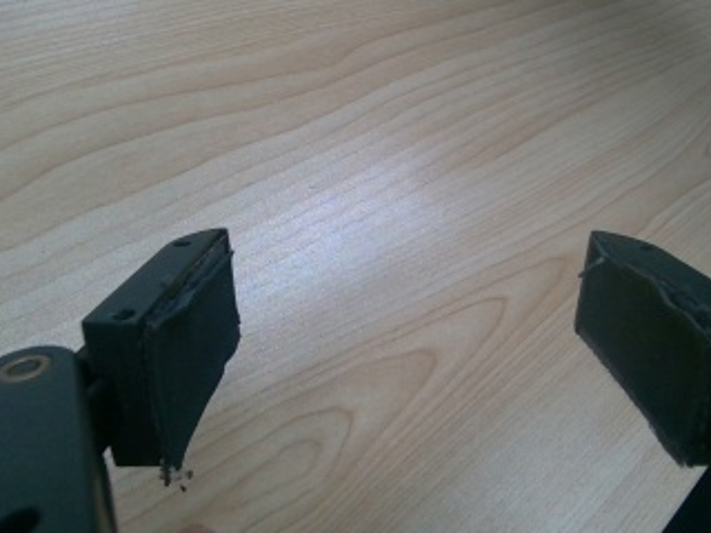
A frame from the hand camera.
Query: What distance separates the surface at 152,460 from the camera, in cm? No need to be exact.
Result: 8 cm
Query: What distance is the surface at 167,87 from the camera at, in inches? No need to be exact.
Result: 7 in
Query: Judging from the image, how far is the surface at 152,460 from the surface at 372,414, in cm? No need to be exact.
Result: 9 cm
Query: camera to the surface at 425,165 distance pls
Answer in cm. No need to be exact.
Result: 20 cm
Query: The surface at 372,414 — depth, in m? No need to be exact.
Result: 0.15 m
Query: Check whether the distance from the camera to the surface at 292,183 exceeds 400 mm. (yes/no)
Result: no
